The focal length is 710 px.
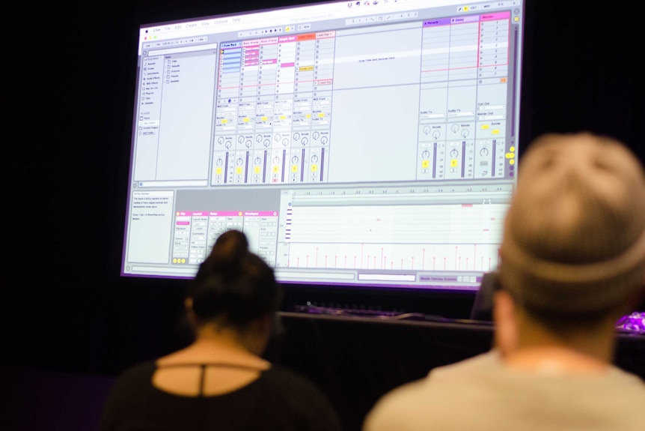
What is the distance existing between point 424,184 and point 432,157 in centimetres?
8

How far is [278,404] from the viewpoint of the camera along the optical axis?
1.10 metres

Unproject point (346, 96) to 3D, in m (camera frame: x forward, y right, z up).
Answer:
(2.17, 0.07, 0.36)

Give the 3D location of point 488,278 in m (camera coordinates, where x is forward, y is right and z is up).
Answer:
(1.56, 0.37, -0.14)

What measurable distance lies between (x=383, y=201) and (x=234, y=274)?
0.93 meters

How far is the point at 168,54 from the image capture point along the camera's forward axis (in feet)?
8.07

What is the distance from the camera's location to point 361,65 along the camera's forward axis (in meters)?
2.17

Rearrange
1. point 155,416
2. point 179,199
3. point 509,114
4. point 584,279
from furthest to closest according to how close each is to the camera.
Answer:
1. point 179,199
2. point 509,114
3. point 155,416
4. point 584,279

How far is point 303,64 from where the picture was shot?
2250mm

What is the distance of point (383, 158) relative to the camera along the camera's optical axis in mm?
2080

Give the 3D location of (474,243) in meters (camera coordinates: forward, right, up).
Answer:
(1.96, 0.42, -0.08)

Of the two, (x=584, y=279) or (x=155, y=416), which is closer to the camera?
(x=584, y=279)

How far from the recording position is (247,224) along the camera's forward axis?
7.30ft

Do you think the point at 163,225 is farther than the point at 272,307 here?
Yes

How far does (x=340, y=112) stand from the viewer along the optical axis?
2.17 m

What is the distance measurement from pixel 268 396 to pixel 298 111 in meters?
1.27

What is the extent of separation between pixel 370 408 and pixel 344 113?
3.18 feet

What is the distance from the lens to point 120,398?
1.16 metres

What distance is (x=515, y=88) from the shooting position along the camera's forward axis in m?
1.96

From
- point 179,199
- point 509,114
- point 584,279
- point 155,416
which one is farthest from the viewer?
point 179,199

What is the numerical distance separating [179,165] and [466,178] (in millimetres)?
949

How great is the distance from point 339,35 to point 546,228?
5.64ft
